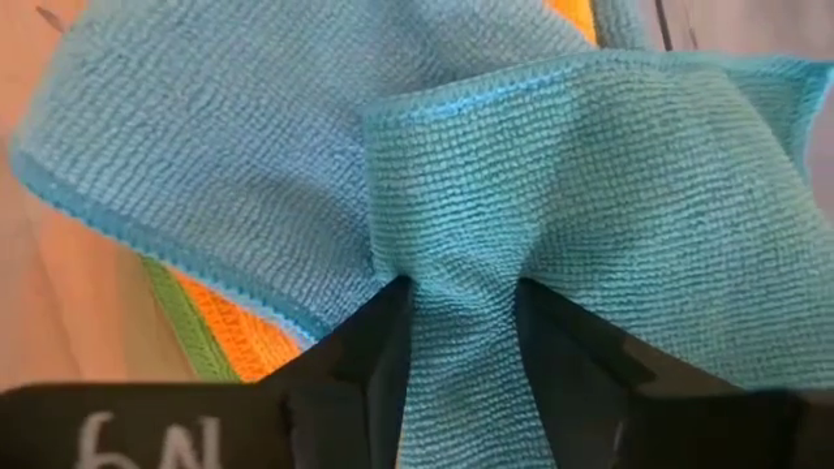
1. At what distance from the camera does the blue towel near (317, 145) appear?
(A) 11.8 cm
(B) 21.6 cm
A
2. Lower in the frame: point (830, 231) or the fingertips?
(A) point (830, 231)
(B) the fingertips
B
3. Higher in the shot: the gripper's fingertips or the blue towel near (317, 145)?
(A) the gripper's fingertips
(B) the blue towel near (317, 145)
B
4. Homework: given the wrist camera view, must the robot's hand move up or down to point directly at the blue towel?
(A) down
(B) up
B
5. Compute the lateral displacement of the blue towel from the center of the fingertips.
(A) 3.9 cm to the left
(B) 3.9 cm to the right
A
